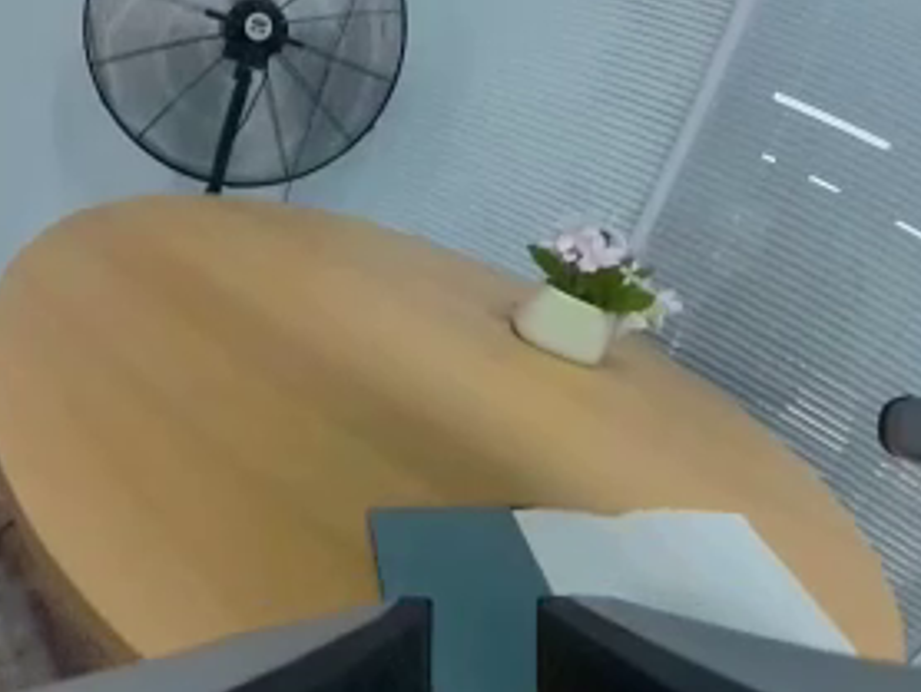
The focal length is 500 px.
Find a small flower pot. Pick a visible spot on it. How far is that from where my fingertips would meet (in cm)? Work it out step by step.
Where the fingertips would meet: pixel (517, 586), depth ≈ 11.0 cm
Small flower pot: pixel (554, 322), depth ≈ 61.2 cm
Forward = object depth − fingertip depth = 61.2 − 11.0 = 50.2 cm
Right of the fingertips ≈ 8.0 cm
Down from the fingertips ≈ -9.5 cm
Total distance = √(forward² + right² + down²) = √(50.2² + 8.0² + (-9.5)²) = 51.7 cm
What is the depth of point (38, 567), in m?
0.147
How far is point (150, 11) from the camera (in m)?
0.859
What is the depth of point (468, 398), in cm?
40.7
